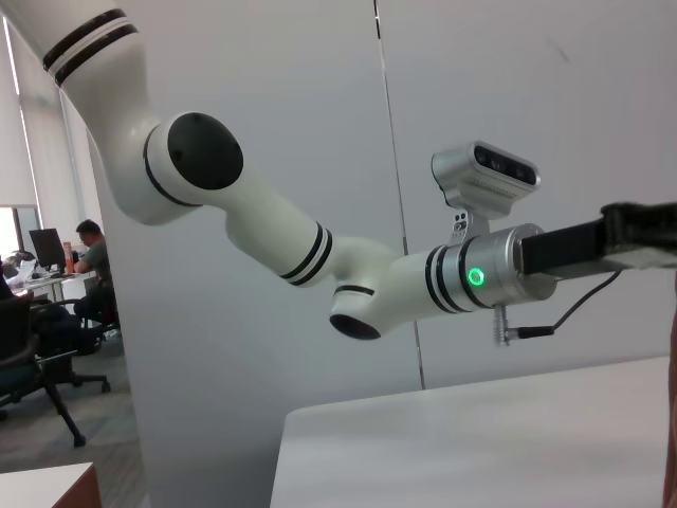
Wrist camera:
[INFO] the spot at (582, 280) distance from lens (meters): 0.896
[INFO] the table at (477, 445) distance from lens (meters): 0.667
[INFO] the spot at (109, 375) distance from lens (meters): 4.152
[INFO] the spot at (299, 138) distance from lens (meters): 0.864
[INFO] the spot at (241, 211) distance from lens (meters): 0.500
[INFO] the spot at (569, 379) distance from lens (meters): 0.842
